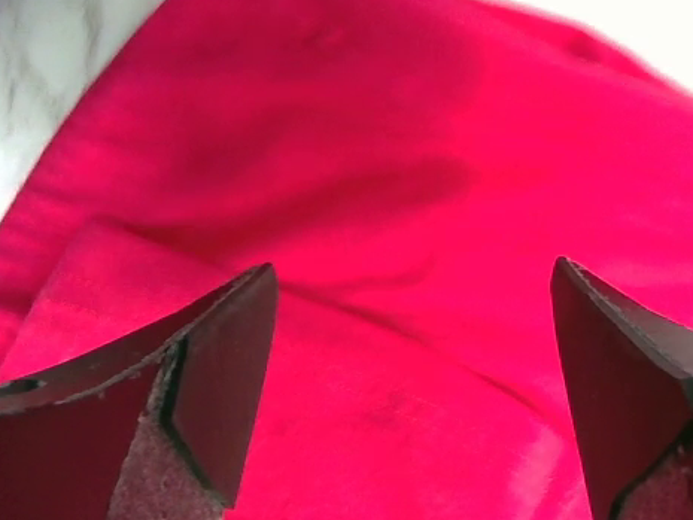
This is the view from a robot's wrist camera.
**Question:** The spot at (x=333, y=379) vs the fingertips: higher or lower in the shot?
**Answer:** Lower.

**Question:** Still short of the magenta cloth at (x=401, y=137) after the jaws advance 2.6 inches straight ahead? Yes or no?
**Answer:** No.

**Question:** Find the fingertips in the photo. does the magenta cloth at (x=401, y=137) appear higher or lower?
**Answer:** Higher.

